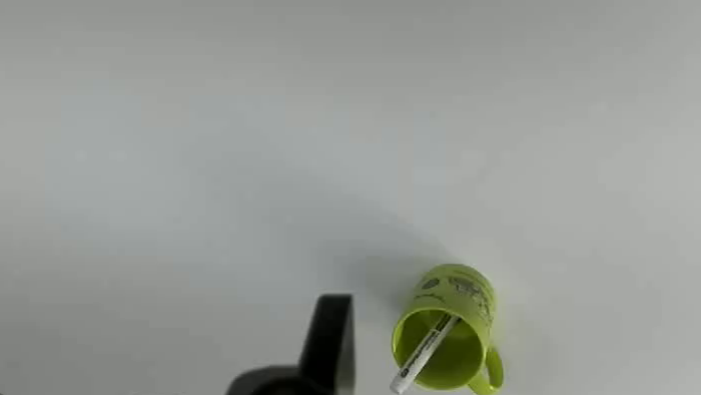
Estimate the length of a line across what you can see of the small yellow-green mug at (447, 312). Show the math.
True size ≈ 11.6 cm
Edge pixels: (447, 265), (447, 389)
Size in pixels = 389 - 265 = 124 px
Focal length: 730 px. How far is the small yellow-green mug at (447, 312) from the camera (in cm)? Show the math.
Depth = focal length · true size / size in pixels = 730 · 11.6 / 124 = 68.3 cm
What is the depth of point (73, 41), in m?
0.720
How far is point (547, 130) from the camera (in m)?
0.653
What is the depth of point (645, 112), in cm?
62.9
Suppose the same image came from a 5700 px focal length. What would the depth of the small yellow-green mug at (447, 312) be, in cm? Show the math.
Depth = focal length · true size / size in pixels = 5700 · 11.6 / 124 = 533.2 cm
